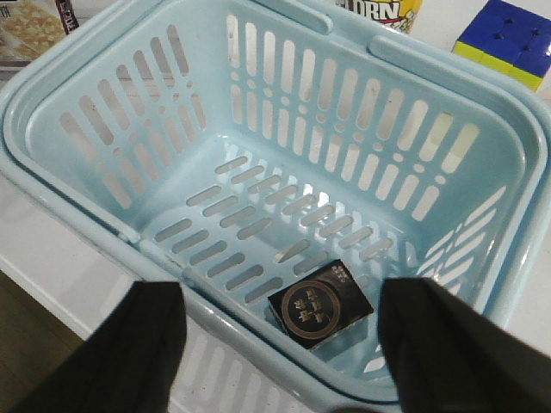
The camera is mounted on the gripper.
### Moving the black tissue packet at pixel column 325, row 301 only sideways to close the gap with the puzzle cube at pixel column 508, row 38, does it go right or left?
right

### If you cut out the black tissue packet at pixel column 325, row 301 and the puzzle cube at pixel column 508, row 38 and pasted them in a row reversing their left-to-right order, which would be leftmost, the puzzle cube at pixel column 508, row 38 or the black tissue packet at pixel column 325, row 301?
the puzzle cube

### Picture a shutter sliding up over the image from the bottom. Which gets covered first: the puzzle cube at pixel column 508, row 38 or the black tissue packet at pixel column 325, row 301?
the black tissue packet

